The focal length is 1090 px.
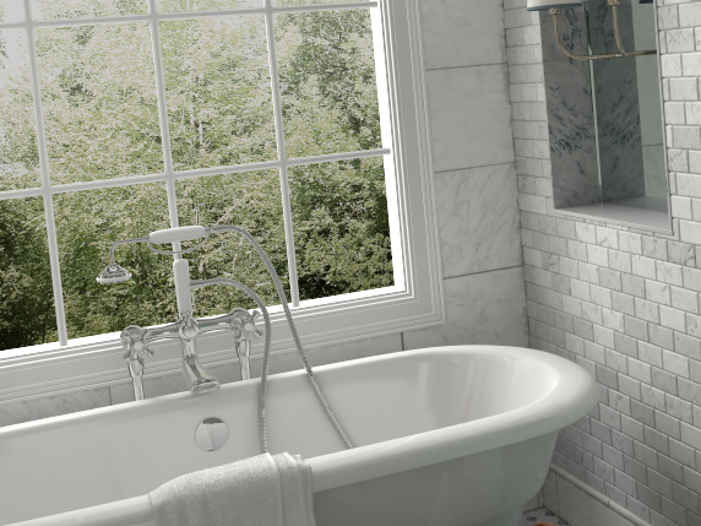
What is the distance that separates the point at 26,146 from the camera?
27.2ft

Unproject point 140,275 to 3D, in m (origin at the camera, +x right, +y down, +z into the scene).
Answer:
(-1.63, 0.08, 8.71)

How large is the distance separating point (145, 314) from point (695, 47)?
653 cm

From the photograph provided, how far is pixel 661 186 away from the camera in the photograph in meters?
3.40

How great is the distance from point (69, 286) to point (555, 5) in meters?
5.98

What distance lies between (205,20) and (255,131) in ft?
3.20

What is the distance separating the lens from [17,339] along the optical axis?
8.49 metres

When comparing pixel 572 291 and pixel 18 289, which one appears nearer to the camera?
pixel 572 291

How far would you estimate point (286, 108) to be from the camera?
8.87 meters

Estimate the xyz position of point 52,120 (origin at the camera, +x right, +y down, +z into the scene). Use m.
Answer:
(-2.25, -1.08, 8.34)

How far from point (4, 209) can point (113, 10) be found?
1.70m

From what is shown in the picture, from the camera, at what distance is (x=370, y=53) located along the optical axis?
9.03 metres

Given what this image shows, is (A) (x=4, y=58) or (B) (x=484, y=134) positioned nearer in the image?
(B) (x=484, y=134)

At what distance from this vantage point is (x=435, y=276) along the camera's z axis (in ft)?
12.8

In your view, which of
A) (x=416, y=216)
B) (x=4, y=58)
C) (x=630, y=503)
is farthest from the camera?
(x=4, y=58)

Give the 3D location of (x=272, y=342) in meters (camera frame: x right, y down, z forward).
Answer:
(-0.26, 0.26, 3.76)

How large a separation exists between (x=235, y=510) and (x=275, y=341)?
1213 mm

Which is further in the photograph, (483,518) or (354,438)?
(354,438)

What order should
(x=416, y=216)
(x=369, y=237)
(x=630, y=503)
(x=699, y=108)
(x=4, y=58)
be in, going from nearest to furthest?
(x=699, y=108) < (x=630, y=503) < (x=416, y=216) < (x=4, y=58) < (x=369, y=237)

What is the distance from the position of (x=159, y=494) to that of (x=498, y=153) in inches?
74.3

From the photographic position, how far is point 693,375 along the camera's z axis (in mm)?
3087

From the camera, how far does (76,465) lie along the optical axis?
10.9 ft

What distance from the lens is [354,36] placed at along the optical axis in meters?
8.97
